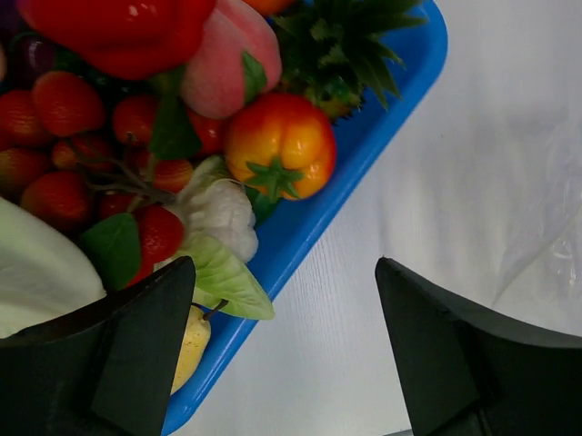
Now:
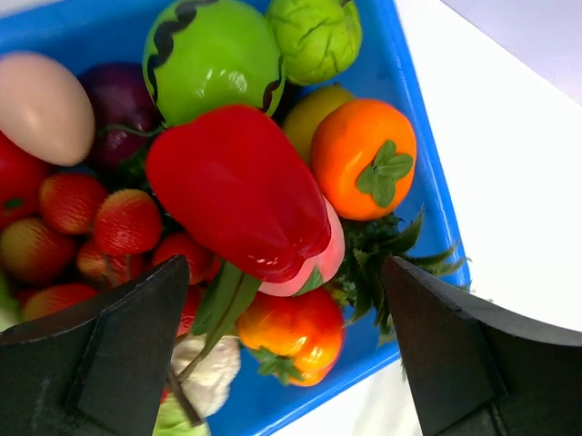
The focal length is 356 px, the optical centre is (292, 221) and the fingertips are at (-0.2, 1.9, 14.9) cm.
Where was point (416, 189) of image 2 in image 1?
out of view
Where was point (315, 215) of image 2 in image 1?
out of view
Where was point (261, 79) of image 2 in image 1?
out of view
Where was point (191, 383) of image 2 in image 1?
[206, 229]
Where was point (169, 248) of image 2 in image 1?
[124, 119]
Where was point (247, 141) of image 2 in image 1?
out of view
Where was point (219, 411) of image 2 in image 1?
[256, 254]
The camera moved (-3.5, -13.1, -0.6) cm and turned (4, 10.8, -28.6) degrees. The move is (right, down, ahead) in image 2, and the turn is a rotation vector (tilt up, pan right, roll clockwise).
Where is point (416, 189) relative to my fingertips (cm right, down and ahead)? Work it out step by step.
In image 1: out of view, so can't triangulate
Estimated depth ~ 27.7 cm
Right of the camera = (x - centre x) * depth / focal length = (416 - 292) * 27.7 / 356 = 9.6 cm
Down from the camera = (y - centre y) * depth / focal length = (189 - 221) * 27.7 / 356 = -2.5 cm
From the fingertips = (right, down, depth) - fingertips = (9.6, -2.5, 27.7) - (-0.2, 1.9, 14.9) = (9.8, -4.4, 12.8) cm
If I closed now, would that point be between the fingertips? no
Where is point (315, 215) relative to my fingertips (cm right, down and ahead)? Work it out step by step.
In image 1: out of view, so can't triangulate
Estimated depth ~ 17.2 cm
Right of the camera = (x - centre x) * depth / focal length = (315 - 292) * 17.2 / 356 = 1.1 cm
Down from the camera = (y - centre y) * depth / focal length = (215 - 221) * 17.2 / 356 = -0.3 cm
From the fingertips = (right, down, depth) - fingertips = (1.1, -0.3, 17.2) - (-0.2, 1.9, 14.9) = (1.3, -2.2, 2.3) cm
If I closed now, would that point be between the fingertips? no
